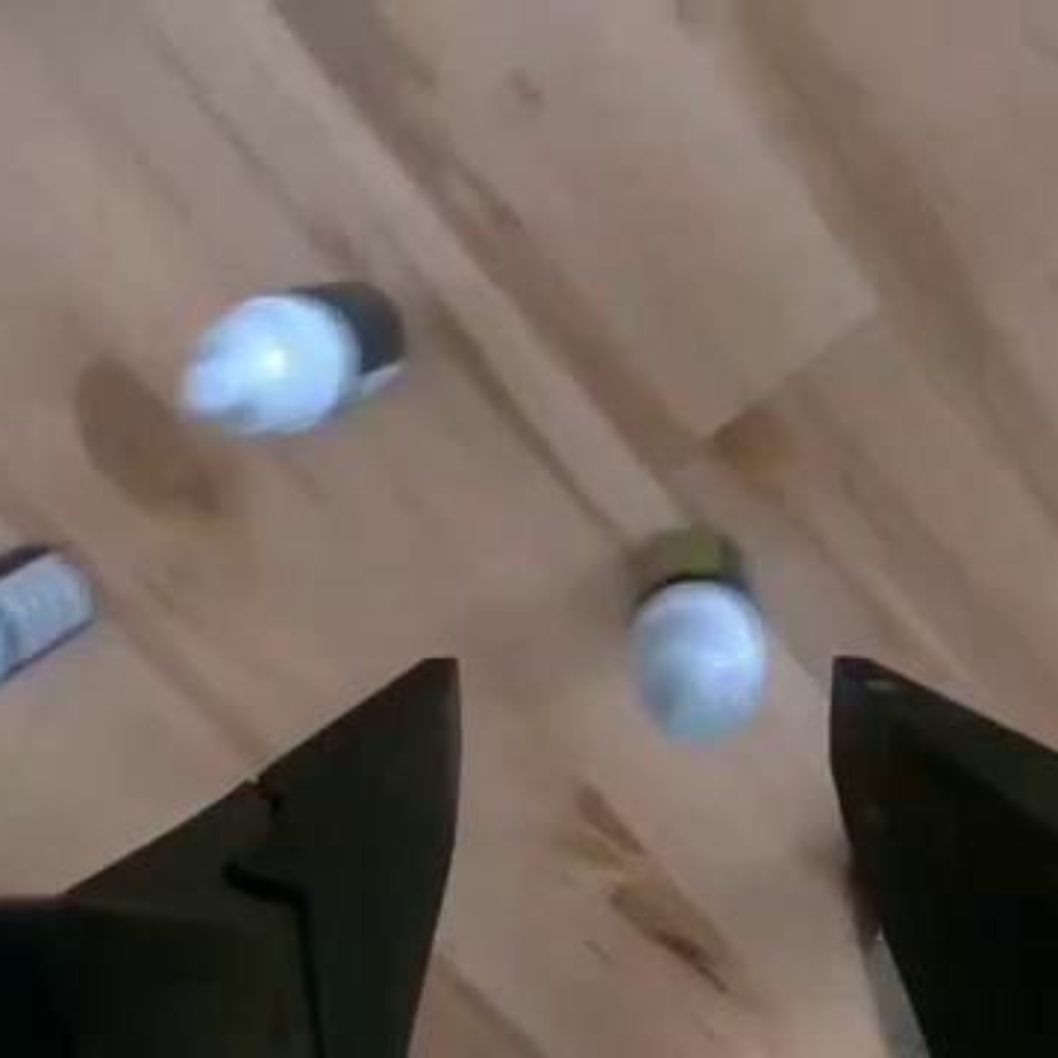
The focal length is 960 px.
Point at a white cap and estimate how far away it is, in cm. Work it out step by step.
Position in the image: (697, 636)
Opposite edges: (699, 580), (699, 742)
Span in pixels = 742 - 580 = 162 px
Physical span: about 2.2 cm
Depth = focal length * physical span / span in pixels = 960 * 2.2 / 162 = 13.0 cm
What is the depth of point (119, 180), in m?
0.150
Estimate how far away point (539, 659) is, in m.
0.166
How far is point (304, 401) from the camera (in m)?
0.120
